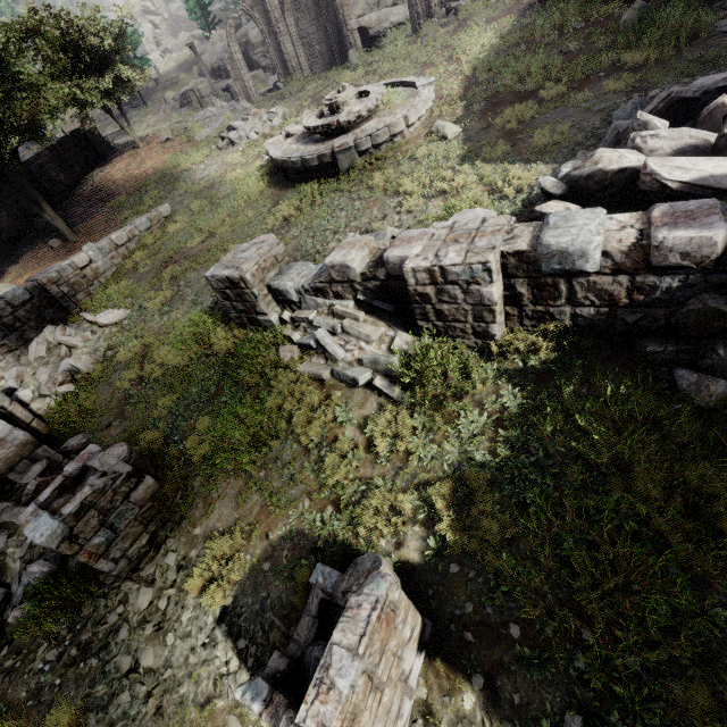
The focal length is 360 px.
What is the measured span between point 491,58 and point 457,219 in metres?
10.4

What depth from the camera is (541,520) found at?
4152mm

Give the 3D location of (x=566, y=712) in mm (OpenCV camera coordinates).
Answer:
(1809, 3116, 3242)

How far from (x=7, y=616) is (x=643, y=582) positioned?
857cm

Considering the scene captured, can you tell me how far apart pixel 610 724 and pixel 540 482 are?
2068 mm

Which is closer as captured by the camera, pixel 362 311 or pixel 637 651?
pixel 637 651

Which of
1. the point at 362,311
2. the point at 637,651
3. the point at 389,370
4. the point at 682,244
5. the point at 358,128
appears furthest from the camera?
the point at 358,128

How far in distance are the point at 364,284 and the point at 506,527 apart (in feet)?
13.9

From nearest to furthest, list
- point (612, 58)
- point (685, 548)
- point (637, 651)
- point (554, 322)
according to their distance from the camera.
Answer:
point (637, 651) < point (685, 548) < point (554, 322) < point (612, 58)

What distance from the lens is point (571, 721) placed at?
3197mm

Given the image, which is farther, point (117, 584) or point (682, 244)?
point (117, 584)

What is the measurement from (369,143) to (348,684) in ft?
40.4

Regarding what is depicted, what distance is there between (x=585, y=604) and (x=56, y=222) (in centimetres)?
2409

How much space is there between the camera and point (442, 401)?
552cm

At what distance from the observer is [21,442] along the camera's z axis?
7227 mm

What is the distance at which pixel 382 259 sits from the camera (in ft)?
20.2

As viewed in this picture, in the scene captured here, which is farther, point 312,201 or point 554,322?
point 312,201

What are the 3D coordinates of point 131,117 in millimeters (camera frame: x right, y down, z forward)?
(-30076, -31841, 47062)

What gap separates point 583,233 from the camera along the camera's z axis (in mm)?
4348

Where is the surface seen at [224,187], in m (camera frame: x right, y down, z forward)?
(-5.89, -7.43, 15.40)

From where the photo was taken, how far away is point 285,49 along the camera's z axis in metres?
21.6

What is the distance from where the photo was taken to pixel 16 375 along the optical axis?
420 inches

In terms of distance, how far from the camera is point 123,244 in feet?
47.4
